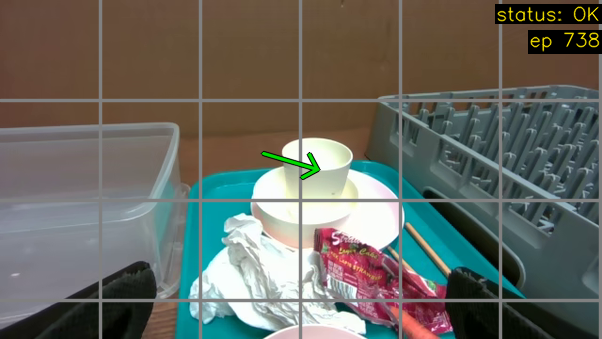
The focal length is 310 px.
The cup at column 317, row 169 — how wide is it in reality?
~6.7 centimetres.

